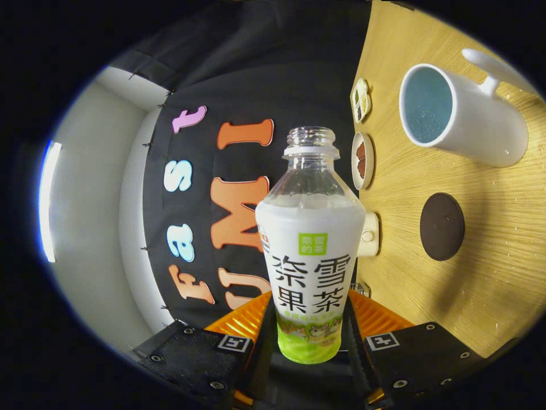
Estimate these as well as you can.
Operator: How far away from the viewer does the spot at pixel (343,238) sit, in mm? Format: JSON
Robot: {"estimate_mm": 77}
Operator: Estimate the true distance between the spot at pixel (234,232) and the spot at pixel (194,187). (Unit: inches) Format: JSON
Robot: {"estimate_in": 13.6}
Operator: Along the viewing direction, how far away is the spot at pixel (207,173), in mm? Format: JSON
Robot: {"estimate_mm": 874}
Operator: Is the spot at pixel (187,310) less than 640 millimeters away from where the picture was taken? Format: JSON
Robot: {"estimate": false}
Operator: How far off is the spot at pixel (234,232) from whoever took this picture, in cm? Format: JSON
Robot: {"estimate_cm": 80.9}
